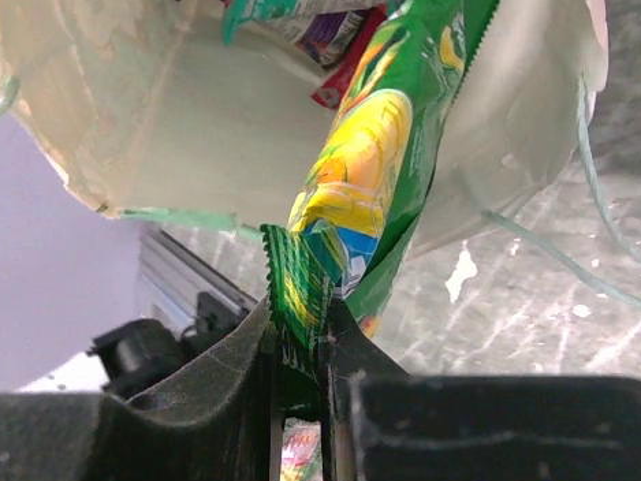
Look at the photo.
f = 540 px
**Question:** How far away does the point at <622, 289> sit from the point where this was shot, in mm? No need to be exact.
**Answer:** About 281 millimetres

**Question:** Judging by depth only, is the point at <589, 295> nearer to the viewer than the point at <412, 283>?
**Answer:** Yes

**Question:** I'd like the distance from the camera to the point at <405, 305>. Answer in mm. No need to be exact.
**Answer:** About 403 millimetres

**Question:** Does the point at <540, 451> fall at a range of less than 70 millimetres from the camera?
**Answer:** Yes

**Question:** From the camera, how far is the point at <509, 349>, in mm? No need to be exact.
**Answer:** About 338 millimetres

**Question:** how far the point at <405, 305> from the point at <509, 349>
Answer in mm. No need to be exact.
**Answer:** About 88 millimetres

